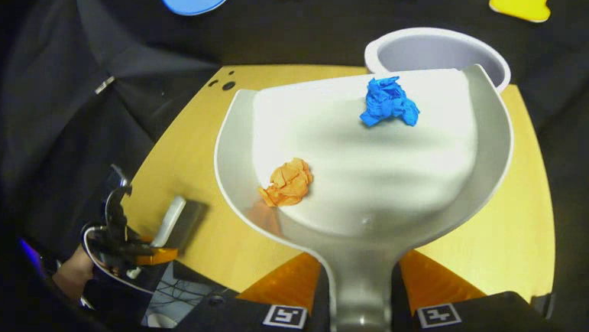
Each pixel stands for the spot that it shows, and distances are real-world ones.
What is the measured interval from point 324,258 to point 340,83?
0.471ft

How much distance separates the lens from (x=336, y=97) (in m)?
0.181

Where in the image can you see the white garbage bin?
(437,53)

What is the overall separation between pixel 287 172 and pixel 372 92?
0.296 ft

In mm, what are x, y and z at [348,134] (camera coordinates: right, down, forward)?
(40, -26, 174)

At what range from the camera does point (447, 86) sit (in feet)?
0.480

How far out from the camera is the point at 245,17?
1.400ft

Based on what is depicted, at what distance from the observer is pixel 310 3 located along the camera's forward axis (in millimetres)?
348

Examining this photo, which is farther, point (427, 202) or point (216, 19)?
point (216, 19)

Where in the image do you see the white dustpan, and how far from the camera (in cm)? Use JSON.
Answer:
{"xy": [366, 180], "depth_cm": 16.1}

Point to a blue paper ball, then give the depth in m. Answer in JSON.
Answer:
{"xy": [389, 102], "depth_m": 0.155}

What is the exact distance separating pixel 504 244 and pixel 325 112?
36.4cm

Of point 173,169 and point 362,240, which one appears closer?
point 362,240

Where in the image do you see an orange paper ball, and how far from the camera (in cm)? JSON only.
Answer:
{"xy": [288, 183], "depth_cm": 17.7}

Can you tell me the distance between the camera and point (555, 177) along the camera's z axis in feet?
0.848

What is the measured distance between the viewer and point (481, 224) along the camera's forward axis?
29.6 centimetres

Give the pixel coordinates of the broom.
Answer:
(173, 223)

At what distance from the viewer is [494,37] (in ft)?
0.845

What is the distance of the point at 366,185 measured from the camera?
160 mm

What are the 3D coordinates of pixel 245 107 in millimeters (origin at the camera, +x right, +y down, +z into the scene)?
(-43, -54, 198)

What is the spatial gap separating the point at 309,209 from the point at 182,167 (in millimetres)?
506
